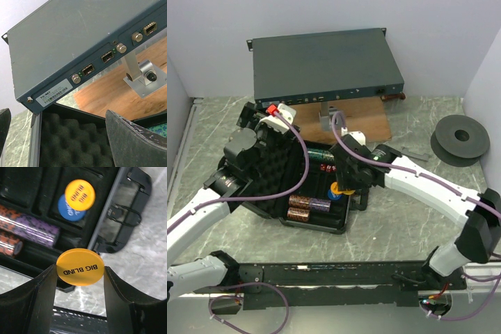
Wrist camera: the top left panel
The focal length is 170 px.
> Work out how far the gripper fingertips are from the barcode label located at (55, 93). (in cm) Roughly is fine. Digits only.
8
